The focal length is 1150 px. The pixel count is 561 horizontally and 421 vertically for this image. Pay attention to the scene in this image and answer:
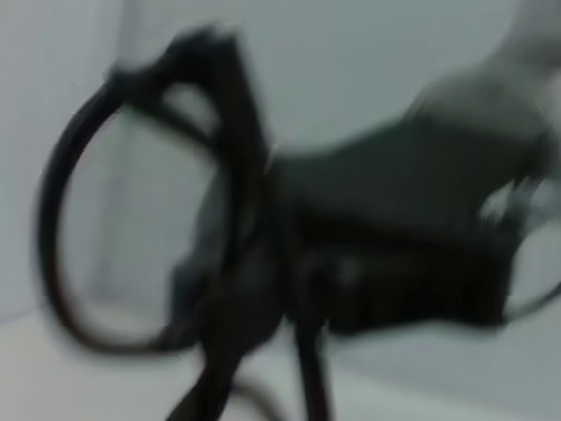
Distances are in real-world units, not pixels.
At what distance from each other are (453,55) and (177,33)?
21.5 centimetres

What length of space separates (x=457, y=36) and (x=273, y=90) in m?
0.142

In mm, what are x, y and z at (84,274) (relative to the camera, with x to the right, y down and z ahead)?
(-154, 50, 911)

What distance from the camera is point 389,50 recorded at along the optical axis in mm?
830

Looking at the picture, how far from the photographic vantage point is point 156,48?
89.0 cm

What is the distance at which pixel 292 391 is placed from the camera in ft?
2.570

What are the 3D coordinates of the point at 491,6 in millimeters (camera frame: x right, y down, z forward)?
(147, -142, 805)

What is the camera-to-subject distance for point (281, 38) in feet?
2.811

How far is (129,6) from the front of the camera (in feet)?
2.935

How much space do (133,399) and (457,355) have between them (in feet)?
0.822

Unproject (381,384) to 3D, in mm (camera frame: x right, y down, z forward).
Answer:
(74, 128, 846)

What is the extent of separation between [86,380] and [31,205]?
0.150 meters

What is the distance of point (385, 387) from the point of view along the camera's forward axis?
0.837 meters

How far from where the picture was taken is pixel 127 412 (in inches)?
26.83

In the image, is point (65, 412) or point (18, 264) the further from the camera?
point (18, 264)

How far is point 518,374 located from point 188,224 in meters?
0.271

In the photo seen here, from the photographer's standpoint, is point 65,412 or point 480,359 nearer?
point 65,412

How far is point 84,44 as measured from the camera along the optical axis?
2.757 feet

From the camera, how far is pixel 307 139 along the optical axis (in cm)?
85.4

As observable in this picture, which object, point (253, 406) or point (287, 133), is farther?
point (287, 133)

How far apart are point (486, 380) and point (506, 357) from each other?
23 millimetres
